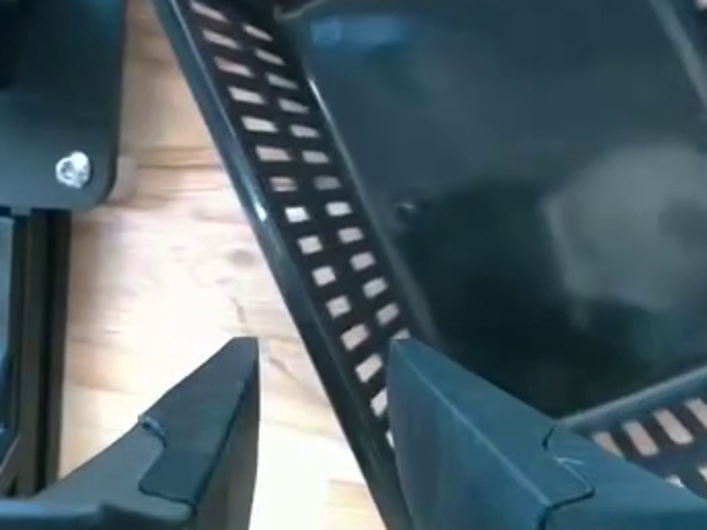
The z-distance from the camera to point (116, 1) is 16.0 cm.
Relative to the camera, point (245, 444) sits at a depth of 8.3 cm.
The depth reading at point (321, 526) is 18.4 cm.
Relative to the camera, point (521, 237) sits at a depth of 17.2 cm.
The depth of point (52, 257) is 18.4 cm.
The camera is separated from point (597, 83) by 16.7 cm.
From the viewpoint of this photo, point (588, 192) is 17.0 cm away.
